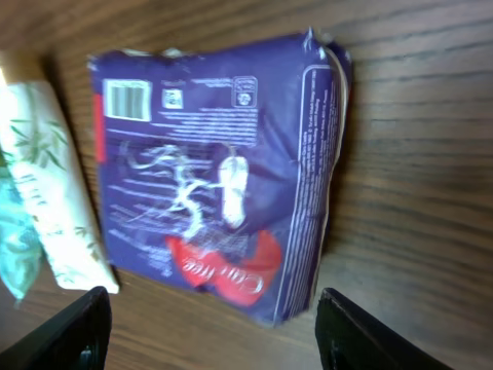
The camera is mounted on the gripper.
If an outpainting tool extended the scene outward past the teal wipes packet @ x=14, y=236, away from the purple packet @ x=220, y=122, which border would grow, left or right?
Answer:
Left.
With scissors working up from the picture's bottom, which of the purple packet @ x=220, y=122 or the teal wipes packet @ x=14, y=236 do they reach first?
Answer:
The teal wipes packet.
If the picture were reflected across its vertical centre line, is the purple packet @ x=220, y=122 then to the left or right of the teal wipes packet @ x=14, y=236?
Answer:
Left.
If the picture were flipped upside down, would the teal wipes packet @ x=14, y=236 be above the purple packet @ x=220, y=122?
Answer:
Yes.
